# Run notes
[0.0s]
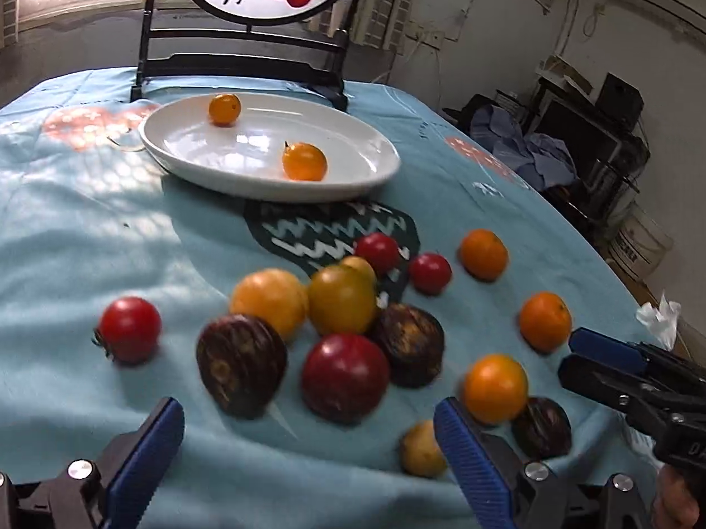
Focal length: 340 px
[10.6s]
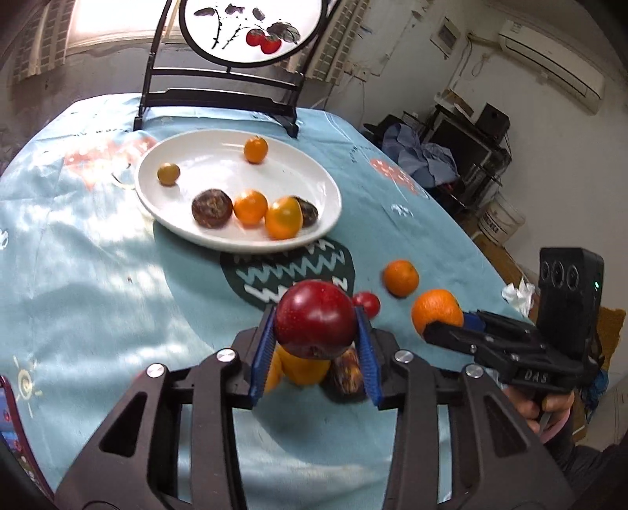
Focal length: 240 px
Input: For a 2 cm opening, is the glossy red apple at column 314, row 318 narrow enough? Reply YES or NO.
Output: NO
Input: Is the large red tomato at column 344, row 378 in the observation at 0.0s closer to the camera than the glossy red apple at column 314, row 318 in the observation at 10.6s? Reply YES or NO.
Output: NO
